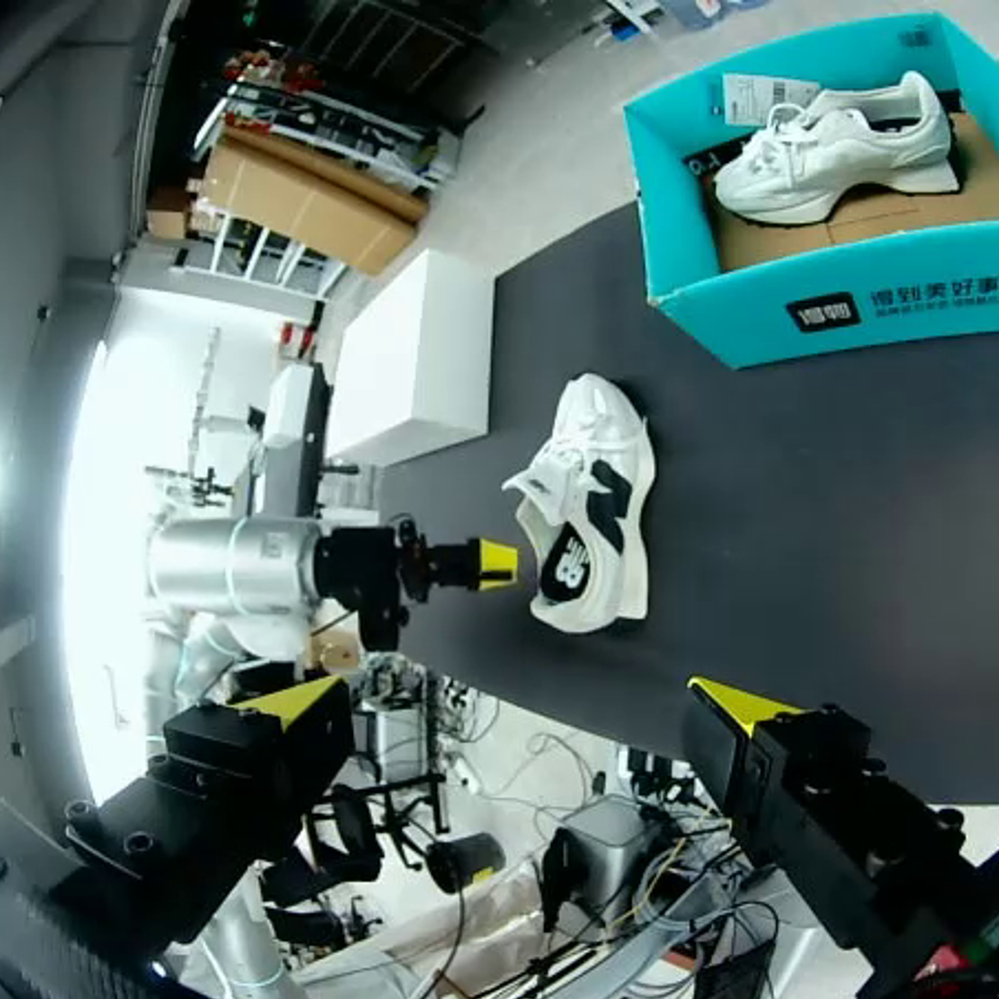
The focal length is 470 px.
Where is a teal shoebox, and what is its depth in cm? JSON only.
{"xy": [867, 277], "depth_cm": 22.4}
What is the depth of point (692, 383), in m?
0.465
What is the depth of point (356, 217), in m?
2.746
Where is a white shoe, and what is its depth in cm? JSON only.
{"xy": [584, 487], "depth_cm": 46.1}
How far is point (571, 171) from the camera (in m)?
1.766
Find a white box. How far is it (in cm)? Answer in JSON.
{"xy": [416, 352], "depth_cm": 64.4}
